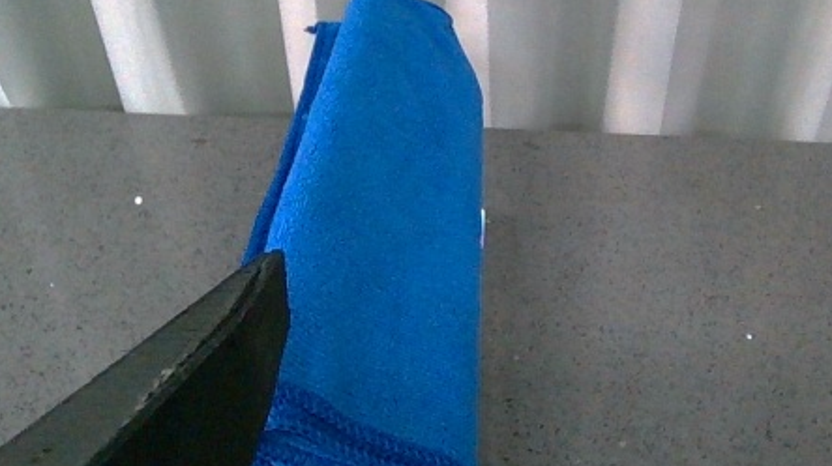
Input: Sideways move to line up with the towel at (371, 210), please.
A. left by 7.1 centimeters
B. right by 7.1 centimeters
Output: A
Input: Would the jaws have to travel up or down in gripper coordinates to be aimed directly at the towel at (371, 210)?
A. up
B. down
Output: B
